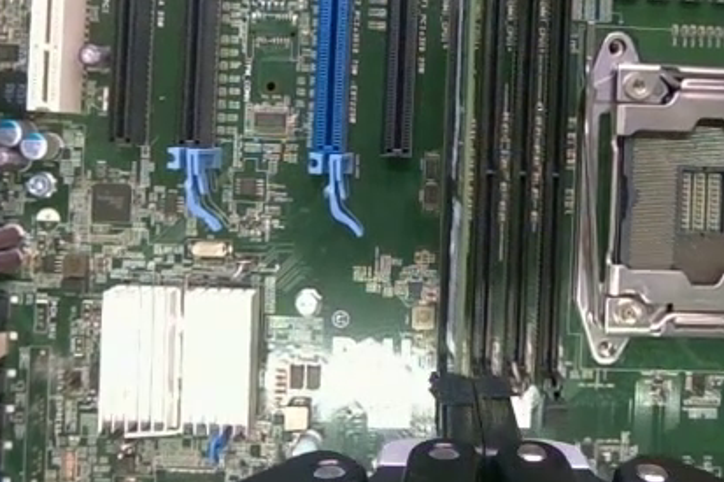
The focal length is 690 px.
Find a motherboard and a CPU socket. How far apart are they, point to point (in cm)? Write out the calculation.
Motherboard: at (532, 49), depth ≈ 21.6 cm
CPU socket: at (703, 225), depth ≈ 21.6 cm
Gap in the image plane ≈ 7.7 cm
Depth gap = 21.6 − 21.6 = 0.0 cm
Total distance = √(gap in the image plane² + depth gap²) = √(7.7² + 0.0²) = 7.7 cm
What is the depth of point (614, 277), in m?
0.21
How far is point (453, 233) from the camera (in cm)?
21.5
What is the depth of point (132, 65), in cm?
21.0
